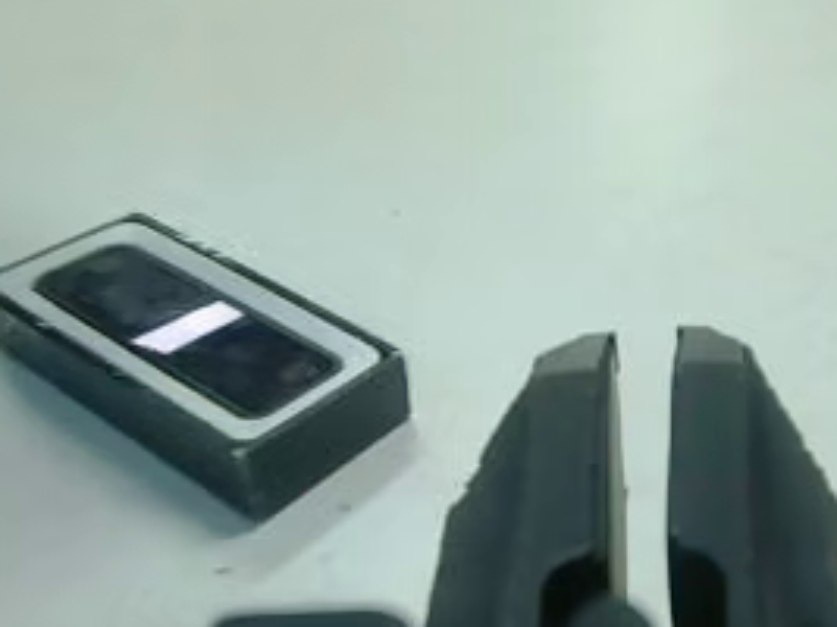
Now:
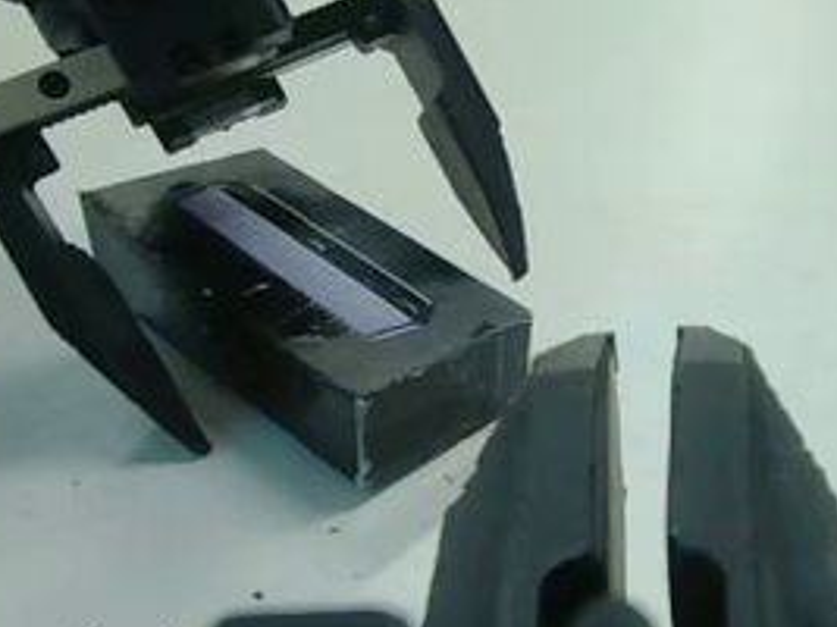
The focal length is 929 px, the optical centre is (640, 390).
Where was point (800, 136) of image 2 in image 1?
[717, 119]
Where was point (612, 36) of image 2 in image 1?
[525, 18]
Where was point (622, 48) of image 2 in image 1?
[535, 32]
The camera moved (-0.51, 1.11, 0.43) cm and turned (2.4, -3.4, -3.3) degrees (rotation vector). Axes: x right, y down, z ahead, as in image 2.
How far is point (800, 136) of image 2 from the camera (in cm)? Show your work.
Same point in image 1: (717, 119)
Lens distortion: small
Without the rotation = (717, 119) rotated by (-2.4, 3.4, 3.3) degrees = (786, 165)
Shift in y = 165 - 136 = 29 px
Pixels from centre = 165 - 390 = -225 px
Depth = (focal length × move down - pixels from centre × move ahead) / shift = (929 × 1.11 - (-225) × 0.43) / 29 = (1031.19 - (-96.75)) / 29 = 1127.94 / 29 = 38.9 cm
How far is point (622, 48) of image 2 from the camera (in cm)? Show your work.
Same point in image 1: (535, 32)
Lens distortion: small
Without the rotation = (535, 32) rotated by (-2.4, 3.4, 3.3) degrees = (611, 74)
Shift in y = 74 - 48 = 26 px
Pixels from centre = 74 - 390 = -316 px
Depth = (focal length × move down - pixels from centre × move ahead) / shift = (929 × 1.11 - (-316) × 0.43) / 26 = (1031.19 - (-135.88)) / 26 = 1167.07 / 26 = 44.9 cm
